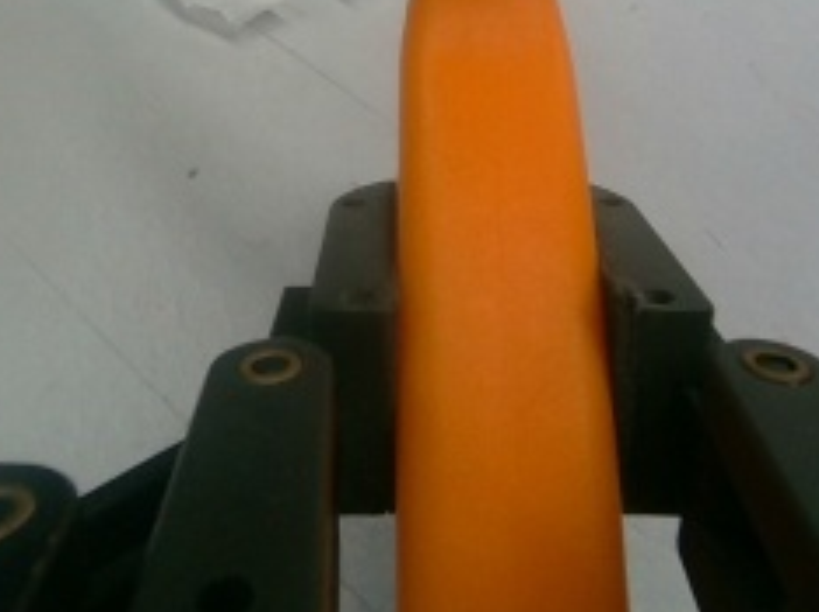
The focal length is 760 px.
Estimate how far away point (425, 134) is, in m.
0.093
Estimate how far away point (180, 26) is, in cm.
23.1
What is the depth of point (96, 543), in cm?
6.2
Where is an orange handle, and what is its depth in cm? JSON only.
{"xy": [491, 309], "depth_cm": 8.1}
